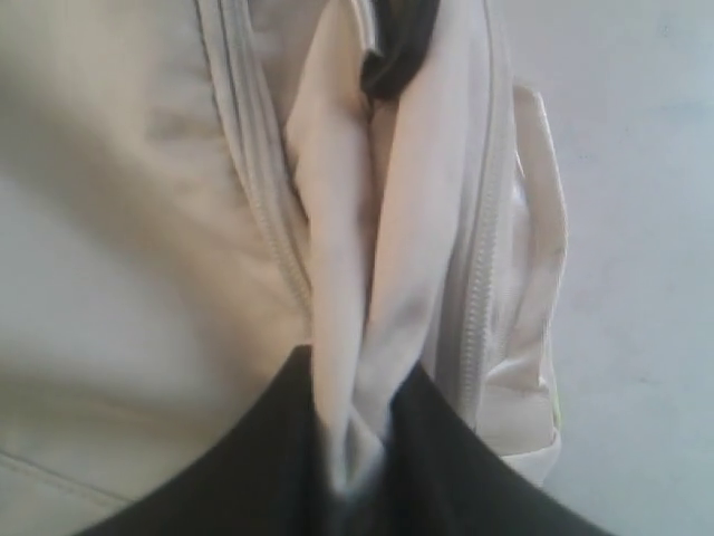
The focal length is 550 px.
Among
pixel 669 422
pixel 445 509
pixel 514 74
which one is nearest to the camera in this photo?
pixel 445 509

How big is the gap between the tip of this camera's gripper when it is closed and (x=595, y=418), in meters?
0.20

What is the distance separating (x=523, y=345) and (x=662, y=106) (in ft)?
0.52

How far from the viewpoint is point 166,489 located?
0.217 feet

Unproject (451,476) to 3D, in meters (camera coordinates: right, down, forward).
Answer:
(0.013, 0.031, 0.073)

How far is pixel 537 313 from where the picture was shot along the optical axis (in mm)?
265

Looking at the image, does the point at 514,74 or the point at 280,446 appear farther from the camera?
the point at 514,74

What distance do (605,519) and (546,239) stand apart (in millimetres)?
133

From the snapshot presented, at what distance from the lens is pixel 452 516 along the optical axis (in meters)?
0.06

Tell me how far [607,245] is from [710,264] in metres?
0.05

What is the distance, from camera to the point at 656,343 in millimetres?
274

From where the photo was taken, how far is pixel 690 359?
0.27 m

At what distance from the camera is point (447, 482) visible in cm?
7.1

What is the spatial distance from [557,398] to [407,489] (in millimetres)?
213

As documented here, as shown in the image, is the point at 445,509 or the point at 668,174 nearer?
the point at 445,509

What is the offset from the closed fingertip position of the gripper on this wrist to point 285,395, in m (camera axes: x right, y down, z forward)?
(-0.011, -0.006, -0.027)

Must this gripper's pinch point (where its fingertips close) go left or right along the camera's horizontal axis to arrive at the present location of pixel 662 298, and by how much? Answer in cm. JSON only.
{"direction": "right", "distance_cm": 15.5}

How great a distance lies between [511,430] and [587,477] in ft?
0.15

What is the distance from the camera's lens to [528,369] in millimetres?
259

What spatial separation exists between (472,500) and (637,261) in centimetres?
25.5

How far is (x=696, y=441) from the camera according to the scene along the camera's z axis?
0.857 ft

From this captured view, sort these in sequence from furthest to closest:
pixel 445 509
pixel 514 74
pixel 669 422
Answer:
pixel 514 74
pixel 669 422
pixel 445 509

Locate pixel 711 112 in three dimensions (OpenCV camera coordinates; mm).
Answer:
(193, -72, 301)

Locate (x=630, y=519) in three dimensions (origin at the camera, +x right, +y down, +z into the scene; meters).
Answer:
(0.127, 0.127, 0.256)

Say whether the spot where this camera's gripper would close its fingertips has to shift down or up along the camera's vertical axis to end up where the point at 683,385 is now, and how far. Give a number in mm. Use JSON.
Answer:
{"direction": "down", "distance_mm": 36}

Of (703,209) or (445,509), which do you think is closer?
(445,509)

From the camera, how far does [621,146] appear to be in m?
0.30
